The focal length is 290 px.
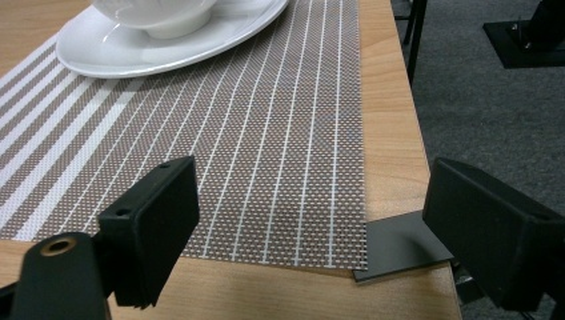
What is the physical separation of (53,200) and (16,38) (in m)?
0.276

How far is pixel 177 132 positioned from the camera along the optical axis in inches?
6.67

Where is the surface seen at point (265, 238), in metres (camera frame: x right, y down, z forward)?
(-0.007, 0.032, 0.120)

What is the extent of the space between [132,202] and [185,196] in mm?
21

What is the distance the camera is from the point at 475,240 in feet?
0.245

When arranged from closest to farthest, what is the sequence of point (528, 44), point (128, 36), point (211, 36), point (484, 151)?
point (211, 36), point (128, 36), point (484, 151), point (528, 44)

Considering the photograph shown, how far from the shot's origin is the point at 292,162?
142mm

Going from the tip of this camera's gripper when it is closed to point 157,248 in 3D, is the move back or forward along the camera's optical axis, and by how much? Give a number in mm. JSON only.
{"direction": "back", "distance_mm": 41}

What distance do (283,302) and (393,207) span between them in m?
0.058

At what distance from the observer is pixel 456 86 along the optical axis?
3.654 feet

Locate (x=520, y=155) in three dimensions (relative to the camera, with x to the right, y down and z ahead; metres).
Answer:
(0.733, -0.013, 0.884)

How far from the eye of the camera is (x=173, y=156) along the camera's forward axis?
0.158m

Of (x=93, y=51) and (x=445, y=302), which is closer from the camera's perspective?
(x=445, y=302)

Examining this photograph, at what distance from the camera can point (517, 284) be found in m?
0.065

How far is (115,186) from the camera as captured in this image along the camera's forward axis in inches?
5.94

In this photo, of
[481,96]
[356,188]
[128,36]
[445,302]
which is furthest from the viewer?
[481,96]

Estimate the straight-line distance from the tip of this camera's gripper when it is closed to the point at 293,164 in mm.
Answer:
30

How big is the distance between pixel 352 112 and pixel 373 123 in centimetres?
1.4

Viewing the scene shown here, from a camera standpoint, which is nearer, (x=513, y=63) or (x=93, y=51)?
(x=93, y=51)

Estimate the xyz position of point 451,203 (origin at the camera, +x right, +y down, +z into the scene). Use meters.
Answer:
(0.048, 0.012, 0.082)

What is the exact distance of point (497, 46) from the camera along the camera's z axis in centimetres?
120.9

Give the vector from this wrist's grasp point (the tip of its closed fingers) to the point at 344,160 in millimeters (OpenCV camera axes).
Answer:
(21, -6, 26)

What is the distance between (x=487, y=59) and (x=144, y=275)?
4.867 feet

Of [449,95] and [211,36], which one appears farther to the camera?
[449,95]

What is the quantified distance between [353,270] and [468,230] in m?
0.043

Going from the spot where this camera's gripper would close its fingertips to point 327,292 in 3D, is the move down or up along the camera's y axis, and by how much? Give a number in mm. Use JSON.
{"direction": "down", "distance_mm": 41}

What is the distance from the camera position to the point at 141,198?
69 mm
